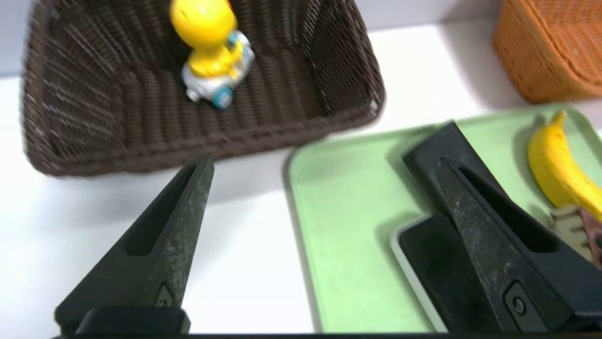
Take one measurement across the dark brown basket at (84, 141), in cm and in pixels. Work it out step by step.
True size ~ 30.2 cm
Opposite edges: (23, 88), (384, 88)
Size in the image = 384 - 23 = 361 px
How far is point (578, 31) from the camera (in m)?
0.430
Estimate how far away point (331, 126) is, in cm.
25.5
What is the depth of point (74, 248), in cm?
30.4
